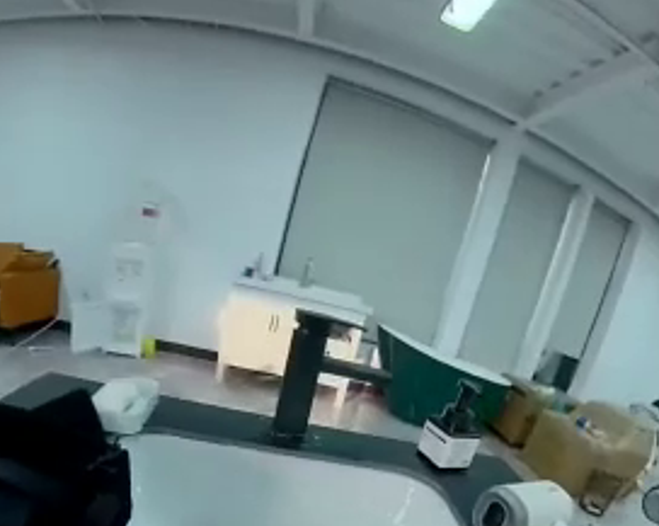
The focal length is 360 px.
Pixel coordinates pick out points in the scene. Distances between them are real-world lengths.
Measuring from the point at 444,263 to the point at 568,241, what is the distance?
1341 millimetres

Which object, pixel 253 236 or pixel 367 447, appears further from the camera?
pixel 253 236

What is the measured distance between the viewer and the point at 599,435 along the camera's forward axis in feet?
6.545

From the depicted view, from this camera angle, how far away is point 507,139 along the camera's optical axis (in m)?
3.287

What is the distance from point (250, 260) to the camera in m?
3.127

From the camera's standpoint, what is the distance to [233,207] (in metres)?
3.116

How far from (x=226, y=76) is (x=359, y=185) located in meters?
1.421

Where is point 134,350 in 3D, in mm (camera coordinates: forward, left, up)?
(2749, 1557, -597)

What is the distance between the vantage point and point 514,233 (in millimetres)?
3411

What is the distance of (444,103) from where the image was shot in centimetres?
325.7

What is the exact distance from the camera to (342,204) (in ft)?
10.797

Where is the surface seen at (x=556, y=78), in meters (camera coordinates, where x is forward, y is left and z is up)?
(2.609, -1.637, 1.544)

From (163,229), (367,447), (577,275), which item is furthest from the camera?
(577,275)

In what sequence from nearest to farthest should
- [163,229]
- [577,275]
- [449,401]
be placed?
[449,401] → [163,229] → [577,275]

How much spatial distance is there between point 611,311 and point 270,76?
3.975 meters

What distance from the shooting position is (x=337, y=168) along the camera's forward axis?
329.0cm

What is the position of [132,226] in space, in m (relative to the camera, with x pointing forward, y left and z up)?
(2.788, 1.479, 0.340)

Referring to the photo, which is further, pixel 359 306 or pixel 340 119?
pixel 340 119

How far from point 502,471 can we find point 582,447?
212.9cm

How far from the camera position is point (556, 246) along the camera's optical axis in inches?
135.81

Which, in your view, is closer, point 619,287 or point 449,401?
point 449,401

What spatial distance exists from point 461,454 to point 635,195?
13.305ft

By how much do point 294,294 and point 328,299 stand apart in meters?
0.271
